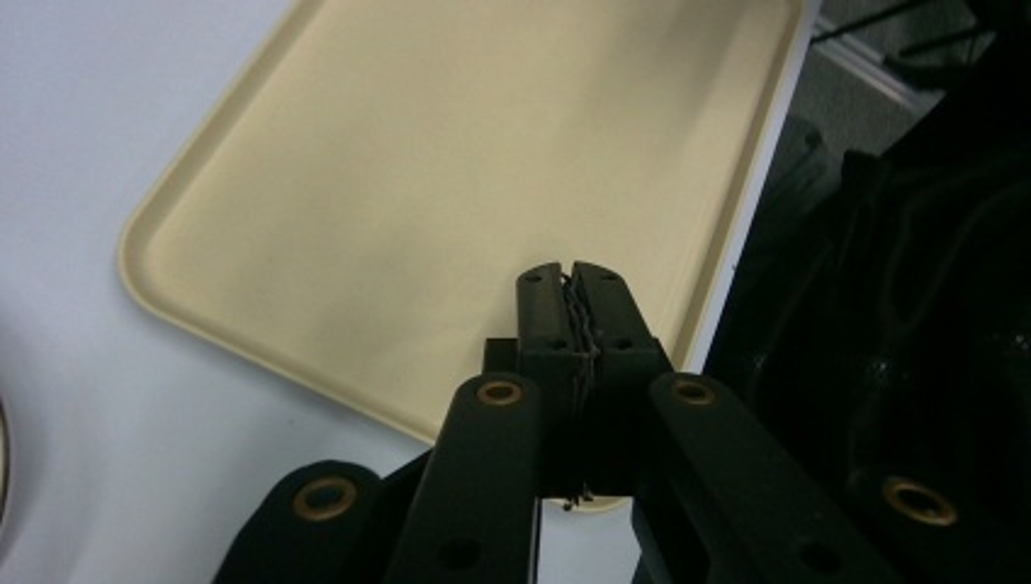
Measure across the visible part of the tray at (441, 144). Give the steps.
True span ≈ 30.6 cm
Edges: (132, 220), (735, 220)
Span in the image = 735 - 132 = 603 px
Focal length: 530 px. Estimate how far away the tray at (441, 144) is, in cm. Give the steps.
Depth = focal length · true span / span in the image = 530 · 30.6 / 603 = 26.9 cm
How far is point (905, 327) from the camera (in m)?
0.275
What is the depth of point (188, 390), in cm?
23.1
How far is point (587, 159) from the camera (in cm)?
30.2
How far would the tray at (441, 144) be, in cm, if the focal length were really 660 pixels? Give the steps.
Depth = focal length · true span / span in the image = 660 · 30.6 / 603 = 33.5 cm
